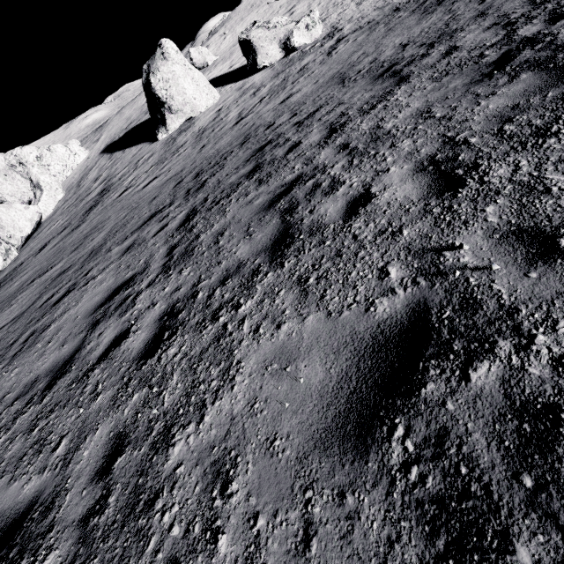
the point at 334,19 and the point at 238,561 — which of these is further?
the point at 334,19

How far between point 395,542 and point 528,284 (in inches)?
70.4

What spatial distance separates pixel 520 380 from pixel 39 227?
36.1 meters

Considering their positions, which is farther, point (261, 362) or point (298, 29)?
point (298, 29)

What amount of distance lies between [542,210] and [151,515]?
3.89 metres

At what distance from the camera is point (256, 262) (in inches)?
156

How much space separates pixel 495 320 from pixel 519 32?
6732mm

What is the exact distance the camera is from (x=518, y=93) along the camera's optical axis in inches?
148

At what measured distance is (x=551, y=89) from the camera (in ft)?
11.3

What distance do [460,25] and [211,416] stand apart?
11.3 metres

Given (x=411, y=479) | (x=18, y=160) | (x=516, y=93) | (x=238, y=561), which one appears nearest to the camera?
(x=411, y=479)

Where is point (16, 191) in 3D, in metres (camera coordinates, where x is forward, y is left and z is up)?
(36.19, 34.10, 11.59)

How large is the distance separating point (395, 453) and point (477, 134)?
3.89 meters

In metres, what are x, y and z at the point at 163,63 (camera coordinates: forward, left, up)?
(19.66, 8.26, 15.20)

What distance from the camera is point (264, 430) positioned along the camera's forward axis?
214cm

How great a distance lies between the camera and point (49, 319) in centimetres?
684

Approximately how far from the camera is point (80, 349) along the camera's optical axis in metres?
4.80

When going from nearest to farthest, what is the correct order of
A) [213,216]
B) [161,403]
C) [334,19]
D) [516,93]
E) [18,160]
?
[161,403] < [516,93] < [213,216] < [334,19] < [18,160]

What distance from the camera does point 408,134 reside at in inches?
177

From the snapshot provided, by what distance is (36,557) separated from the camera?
2.35 metres

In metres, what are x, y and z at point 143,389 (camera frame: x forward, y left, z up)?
(3.22, 1.59, -1.22)

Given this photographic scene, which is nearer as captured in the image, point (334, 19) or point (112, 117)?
point (334, 19)

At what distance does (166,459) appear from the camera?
239 cm
